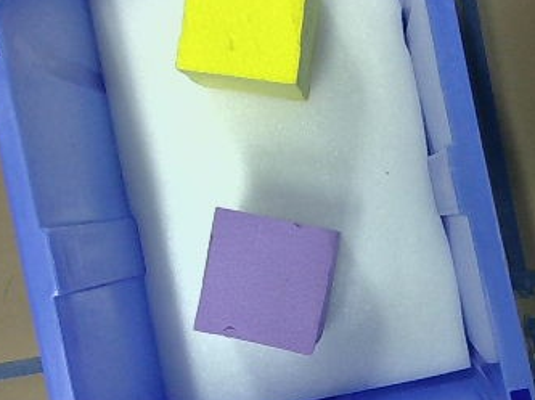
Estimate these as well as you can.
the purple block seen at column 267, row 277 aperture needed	6.0 cm
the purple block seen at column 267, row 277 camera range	35.5 cm
